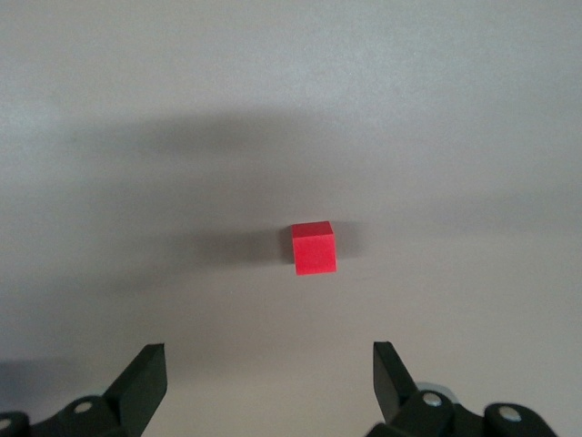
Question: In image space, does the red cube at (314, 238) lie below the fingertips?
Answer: No.

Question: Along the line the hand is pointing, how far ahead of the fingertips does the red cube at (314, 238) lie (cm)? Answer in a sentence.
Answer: The approach depth from the fingertips to the red cube at (314, 238) is about 13.8 cm.

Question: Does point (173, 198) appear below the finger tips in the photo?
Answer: No.

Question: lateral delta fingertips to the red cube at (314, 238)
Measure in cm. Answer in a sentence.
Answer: For the fingers to line up with the red cube at (314, 238), the hand should shift 3.0 cm right.

